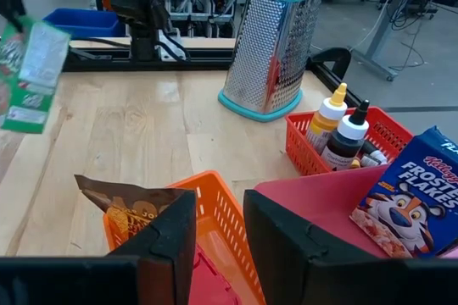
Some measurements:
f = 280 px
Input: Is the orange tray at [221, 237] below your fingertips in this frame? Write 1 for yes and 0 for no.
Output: 1
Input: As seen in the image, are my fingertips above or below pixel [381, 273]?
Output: above
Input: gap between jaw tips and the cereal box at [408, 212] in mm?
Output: 239 mm
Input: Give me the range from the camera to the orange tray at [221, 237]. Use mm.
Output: 282 mm
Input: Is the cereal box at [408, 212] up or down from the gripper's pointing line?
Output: down
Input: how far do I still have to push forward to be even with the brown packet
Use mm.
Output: 65 mm
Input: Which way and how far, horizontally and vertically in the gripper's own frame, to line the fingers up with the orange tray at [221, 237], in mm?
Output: right by 19 mm, then down by 124 mm
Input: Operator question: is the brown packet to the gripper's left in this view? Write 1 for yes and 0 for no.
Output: 1
